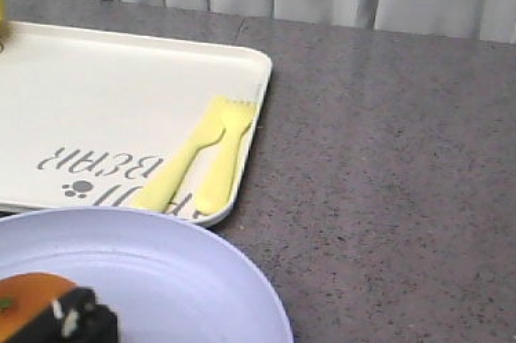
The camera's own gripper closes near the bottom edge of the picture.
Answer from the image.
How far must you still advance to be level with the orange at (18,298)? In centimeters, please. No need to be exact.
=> About 16 cm along the axis.
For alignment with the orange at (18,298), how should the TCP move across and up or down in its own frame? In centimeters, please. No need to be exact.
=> The alignment correction needed for the orange at (18,298) in the gripper's frame is 13 cm left and 10 cm down.
